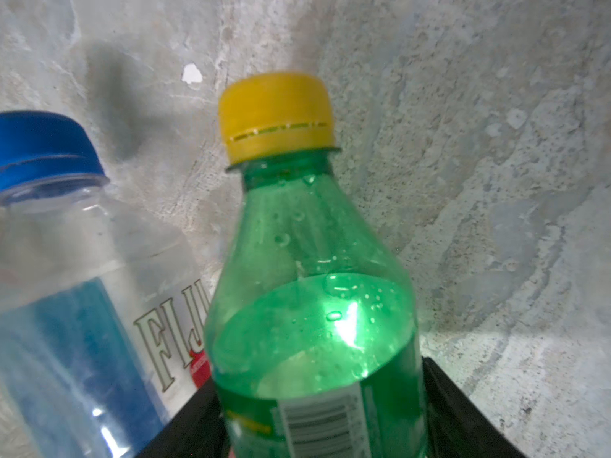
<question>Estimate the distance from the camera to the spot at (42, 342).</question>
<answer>0.085 metres</answer>
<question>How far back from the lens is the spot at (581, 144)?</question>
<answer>0.079 metres</answer>
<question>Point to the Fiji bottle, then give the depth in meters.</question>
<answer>(67, 317), 0.086 metres</answer>
